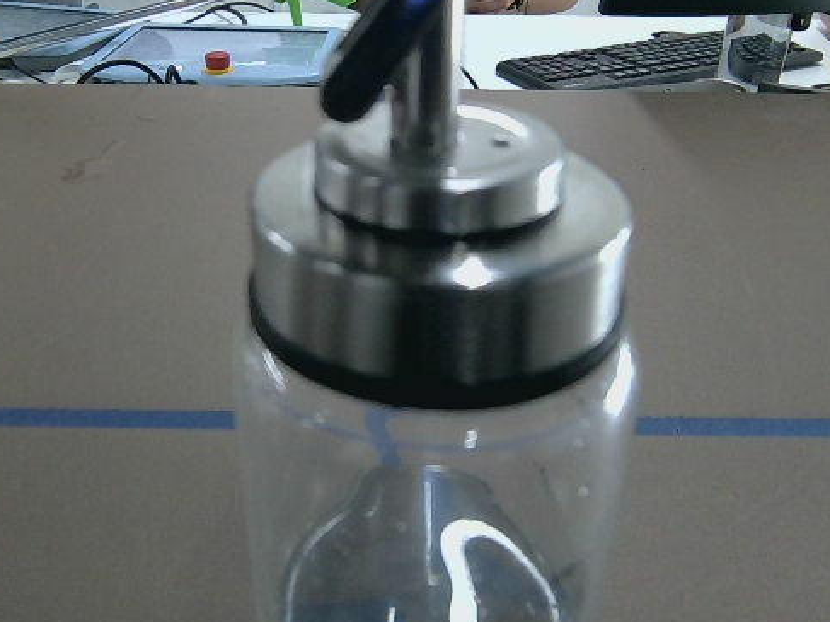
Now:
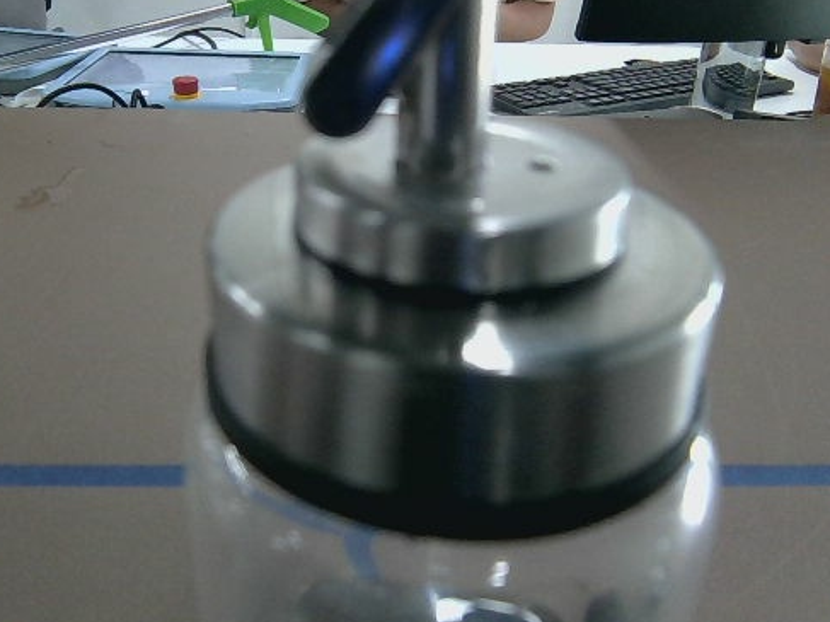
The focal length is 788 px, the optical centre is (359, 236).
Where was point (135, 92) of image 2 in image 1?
[169, 68]
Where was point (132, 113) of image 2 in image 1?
[166, 88]
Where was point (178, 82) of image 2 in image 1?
[209, 57]
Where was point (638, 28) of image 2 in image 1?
[660, 2]
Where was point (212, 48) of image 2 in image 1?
[242, 23]
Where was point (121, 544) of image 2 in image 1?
[167, 477]
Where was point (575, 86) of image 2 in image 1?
[600, 58]
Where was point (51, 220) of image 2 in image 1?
[95, 191]
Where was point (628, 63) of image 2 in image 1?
[655, 36]
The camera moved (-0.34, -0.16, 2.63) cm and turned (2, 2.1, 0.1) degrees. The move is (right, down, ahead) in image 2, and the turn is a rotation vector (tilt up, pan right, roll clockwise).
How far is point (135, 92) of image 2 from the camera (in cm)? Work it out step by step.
Match in image 1: (169, 68)
Lens distortion: small
With the camera's turn undone = (169, 68) rotated by (-2, -2.1, -0.1) degrees = (139, 95)
Parallax in x = 139 - 135 = 4 px, too small to triangulate
Estimated depth ≈ 88.6 cm
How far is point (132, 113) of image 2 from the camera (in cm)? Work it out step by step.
Match in image 1: (166, 88)
Lens distortion: small
With the camera's turn undone = (166, 88) rotated by (-2, -2.1, -0.1) degrees = (136, 115)
Parallax in x = 136 - 132 = 4 px, too small to triangulate
Estimated depth ≈ 62.1 cm
